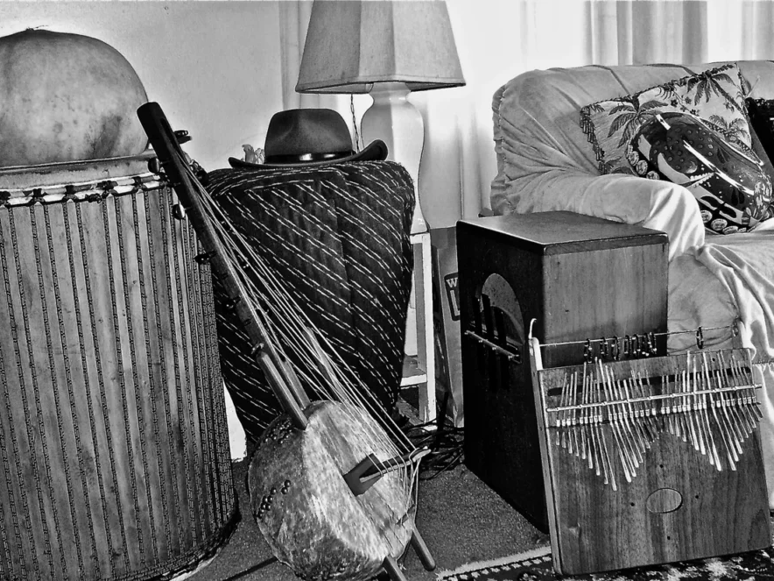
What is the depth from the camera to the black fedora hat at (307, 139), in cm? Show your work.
Edges: (228, 159), (387, 147)
Physical size across the view ≈ 31.0 cm
Apparent size = √((387 − 228)² + (159 − 147)²) = 159 px
Focal length ≈ 840 px
Distance from the camera = focal length × physical size ÷ apparent size = 840 × 31.0 ÷ 159 = 163.8 cm
